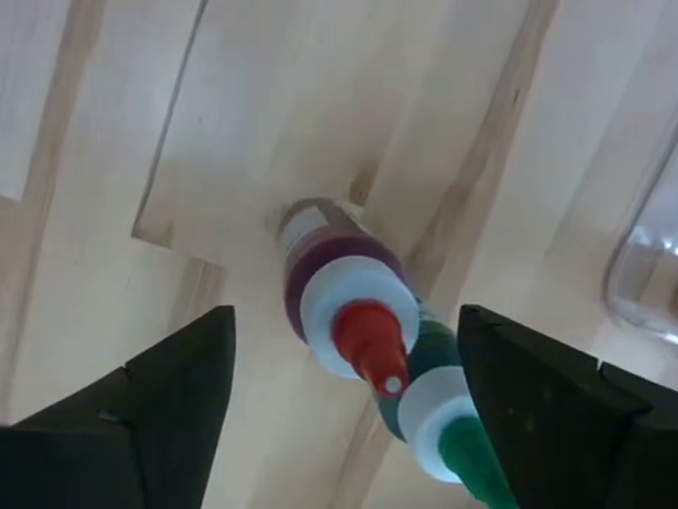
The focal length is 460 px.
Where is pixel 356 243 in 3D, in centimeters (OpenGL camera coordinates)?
(0.4, 0.3, -11.9)

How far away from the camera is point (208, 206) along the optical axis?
7.38 inches

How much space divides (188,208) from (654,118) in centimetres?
20.6

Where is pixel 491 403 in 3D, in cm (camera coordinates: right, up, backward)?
(3.0, -3.0, -9.4)

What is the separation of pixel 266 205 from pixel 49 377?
0.398 ft

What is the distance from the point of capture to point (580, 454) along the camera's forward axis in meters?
0.070

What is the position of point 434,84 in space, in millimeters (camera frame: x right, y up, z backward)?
(39, 69, -191)

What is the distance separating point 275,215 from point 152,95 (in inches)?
2.60

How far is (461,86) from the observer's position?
0.632 feet

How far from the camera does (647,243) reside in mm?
225

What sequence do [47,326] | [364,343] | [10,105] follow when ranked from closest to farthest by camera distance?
1. [364,343]
2. [10,105]
3. [47,326]

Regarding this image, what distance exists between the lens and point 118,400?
6.1 cm

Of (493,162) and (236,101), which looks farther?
(493,162)

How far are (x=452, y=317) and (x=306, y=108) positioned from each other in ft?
0.374

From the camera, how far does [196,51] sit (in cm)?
17.3

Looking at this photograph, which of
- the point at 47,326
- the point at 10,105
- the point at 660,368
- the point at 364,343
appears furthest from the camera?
the point at 660,368

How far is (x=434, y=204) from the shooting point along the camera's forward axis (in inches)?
7.99

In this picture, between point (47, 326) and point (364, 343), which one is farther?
point (47, 326)

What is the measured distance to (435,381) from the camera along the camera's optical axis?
12.1 cm

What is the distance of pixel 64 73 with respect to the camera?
16.7cm

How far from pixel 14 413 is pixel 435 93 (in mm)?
228

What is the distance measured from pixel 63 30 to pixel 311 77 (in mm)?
94

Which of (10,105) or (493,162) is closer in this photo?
(10,105)
